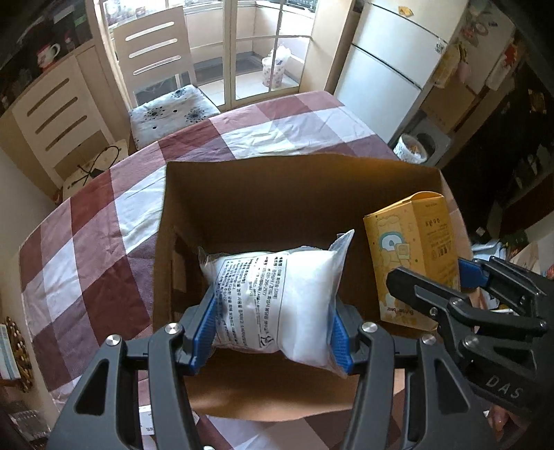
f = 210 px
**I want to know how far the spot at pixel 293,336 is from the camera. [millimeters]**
Estimated at 88 millimeters.

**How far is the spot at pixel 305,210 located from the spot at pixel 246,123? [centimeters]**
Somewhere around 26.1 centimeters.

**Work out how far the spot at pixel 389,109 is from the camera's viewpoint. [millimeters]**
Somewhere near 1060 millimeters.

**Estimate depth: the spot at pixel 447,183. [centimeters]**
Its depth is about 146.7 centimeters.

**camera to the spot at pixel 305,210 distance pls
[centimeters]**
I'd estimate 19.5 centimeters.

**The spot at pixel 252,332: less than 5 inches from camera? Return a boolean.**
true

